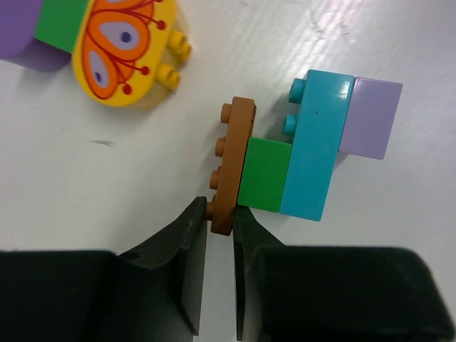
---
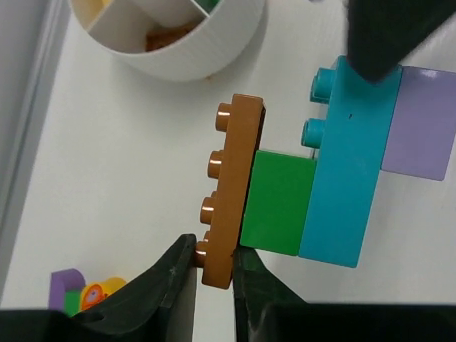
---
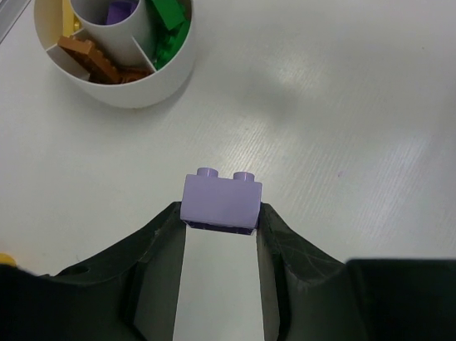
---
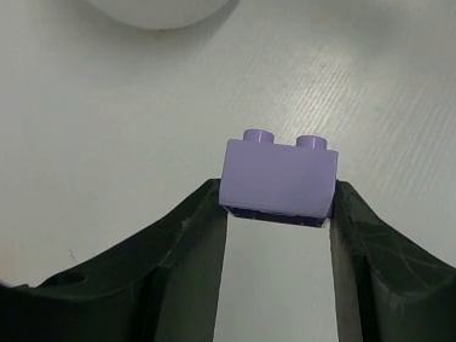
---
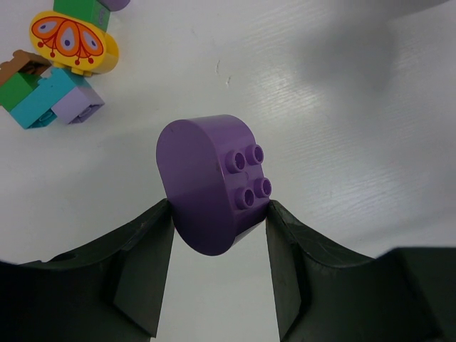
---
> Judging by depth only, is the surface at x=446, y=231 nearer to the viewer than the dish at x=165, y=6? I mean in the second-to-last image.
no
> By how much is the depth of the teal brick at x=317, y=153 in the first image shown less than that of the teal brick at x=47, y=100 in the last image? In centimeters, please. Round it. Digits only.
13
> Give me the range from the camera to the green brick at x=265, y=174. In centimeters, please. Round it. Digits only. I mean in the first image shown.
12
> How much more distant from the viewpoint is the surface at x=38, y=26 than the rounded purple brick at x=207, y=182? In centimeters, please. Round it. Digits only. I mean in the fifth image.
11
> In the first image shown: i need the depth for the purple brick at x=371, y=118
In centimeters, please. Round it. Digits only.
11
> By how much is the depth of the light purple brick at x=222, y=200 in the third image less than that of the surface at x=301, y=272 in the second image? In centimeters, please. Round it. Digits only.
20
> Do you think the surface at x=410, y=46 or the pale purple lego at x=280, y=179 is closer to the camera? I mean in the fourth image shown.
pale purple lego at x=280, y=179
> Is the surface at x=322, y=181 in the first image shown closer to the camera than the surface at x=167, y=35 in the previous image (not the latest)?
yes
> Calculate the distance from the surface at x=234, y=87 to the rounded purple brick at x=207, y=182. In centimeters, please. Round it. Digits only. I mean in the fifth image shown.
18
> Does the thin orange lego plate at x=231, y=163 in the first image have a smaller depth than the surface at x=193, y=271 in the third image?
yes
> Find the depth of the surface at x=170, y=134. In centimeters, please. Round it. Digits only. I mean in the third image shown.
38
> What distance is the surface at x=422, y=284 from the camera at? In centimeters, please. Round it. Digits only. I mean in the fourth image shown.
7
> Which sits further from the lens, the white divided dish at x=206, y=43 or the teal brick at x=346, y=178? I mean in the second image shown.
white divided dish
